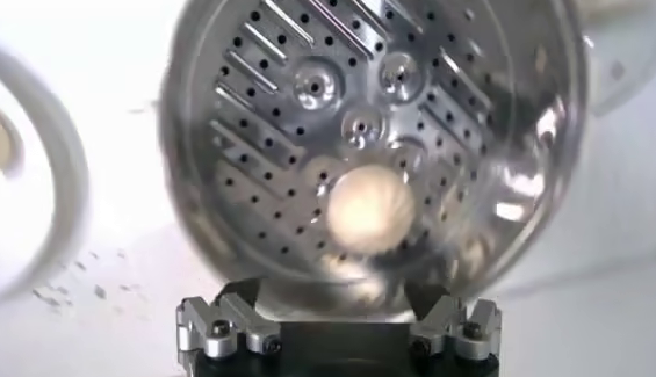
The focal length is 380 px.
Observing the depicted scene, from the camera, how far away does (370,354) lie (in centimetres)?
14.5

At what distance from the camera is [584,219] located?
645mm

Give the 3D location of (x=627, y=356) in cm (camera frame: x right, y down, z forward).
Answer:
(32.7, 18.4, 41.9)

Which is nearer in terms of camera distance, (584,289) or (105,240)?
(105,240)

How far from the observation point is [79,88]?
40.3cm

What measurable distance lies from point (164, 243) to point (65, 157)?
0.15 m

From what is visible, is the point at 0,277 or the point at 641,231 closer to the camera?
the point at 0,277

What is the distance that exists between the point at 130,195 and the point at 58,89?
5.29 inches

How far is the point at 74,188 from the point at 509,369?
54.2cm

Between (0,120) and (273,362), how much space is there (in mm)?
412

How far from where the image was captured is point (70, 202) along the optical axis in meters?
0.42

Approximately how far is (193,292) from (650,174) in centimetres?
75.9

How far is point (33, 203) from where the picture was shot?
1.325 feet

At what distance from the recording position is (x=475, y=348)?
0.15m

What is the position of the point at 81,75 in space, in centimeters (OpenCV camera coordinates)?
(-26.6, -12.1, 40.1)

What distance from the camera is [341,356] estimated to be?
0.14 metres

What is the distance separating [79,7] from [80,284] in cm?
31.5

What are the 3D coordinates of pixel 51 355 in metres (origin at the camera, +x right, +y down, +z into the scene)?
(-0.349, 0.211, 0.460)

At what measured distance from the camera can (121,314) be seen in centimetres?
47.2

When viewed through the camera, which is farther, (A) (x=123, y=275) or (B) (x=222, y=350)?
(A) (x=123, y=275)

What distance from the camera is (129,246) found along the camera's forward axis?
456mm

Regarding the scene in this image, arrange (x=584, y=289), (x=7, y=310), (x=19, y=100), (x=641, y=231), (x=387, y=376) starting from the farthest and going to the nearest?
(x=641, y=231)
(x=584, y=289)
(x=7, y=310)
(x=19, y=100)
(x=387, y=376)

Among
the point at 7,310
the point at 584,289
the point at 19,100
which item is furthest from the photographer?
the point at 584,289
